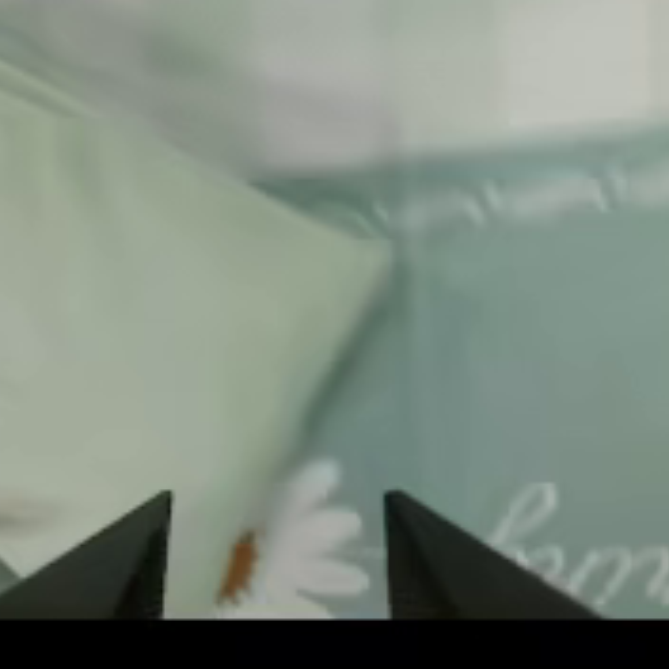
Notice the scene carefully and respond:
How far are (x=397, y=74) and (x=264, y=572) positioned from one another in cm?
18.4

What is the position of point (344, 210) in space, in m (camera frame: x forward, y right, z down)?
(0.291, 0.003, -0.041)

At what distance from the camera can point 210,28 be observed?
298 mm

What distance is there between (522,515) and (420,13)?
0.533ft

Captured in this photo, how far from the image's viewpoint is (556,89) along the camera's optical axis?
26.5cm

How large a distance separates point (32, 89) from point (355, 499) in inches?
7.65

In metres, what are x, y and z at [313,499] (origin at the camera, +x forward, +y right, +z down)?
(0.313, -0.008, 0.060)

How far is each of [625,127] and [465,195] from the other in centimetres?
4.9

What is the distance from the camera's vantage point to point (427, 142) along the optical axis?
28.0 cm

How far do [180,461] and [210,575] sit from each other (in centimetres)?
4.5

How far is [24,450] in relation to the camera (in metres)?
0.33

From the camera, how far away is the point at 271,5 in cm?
29.1

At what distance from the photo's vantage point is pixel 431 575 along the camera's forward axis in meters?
0.16

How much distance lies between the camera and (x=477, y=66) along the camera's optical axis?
0.27m

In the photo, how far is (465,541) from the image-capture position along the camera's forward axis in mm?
166

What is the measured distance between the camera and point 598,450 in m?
0.27

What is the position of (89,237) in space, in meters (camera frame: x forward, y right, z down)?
(0.322, -0.092, -0.036)

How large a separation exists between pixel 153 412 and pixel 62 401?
0.04 meters
